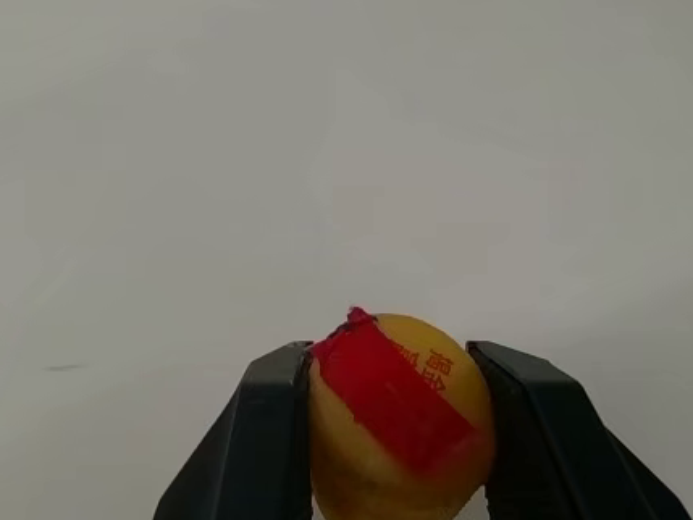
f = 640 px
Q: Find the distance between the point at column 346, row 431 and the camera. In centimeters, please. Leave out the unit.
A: 7.5
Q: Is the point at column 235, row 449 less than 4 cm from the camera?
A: No.
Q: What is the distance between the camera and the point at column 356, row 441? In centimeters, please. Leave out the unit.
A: 7.5
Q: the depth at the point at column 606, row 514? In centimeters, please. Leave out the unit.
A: 6.1
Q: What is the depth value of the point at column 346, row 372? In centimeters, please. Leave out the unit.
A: 7.8
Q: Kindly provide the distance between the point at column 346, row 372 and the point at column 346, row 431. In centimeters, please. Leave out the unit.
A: 0.7
